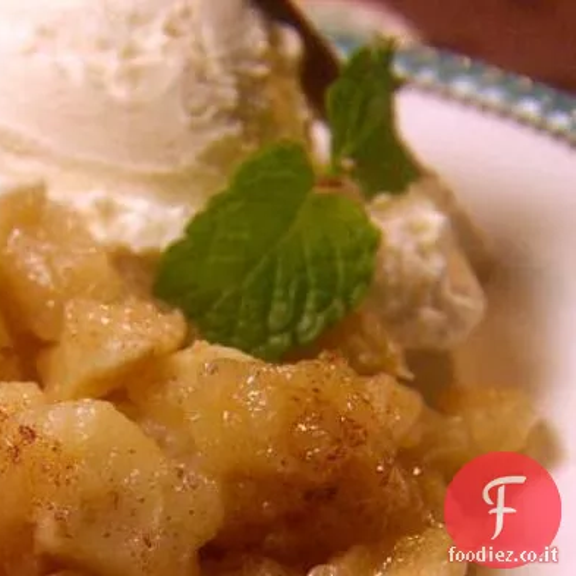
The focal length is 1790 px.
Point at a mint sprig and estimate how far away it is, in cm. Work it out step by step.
Position in the image: (270, 258)
Opposite edges: (185, 314), (355, 202)
Size in pixels = sqrt((355 - 185)^2 + (314 - 202)^2) = 204 px
Actual size: about 3.5 cm
Depth = focal length * actual size / size in pixels = 1790 * 3.5 / 204 = 30.7 cm
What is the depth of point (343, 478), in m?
0.27
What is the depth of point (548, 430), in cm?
30.8
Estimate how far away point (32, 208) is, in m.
0.30
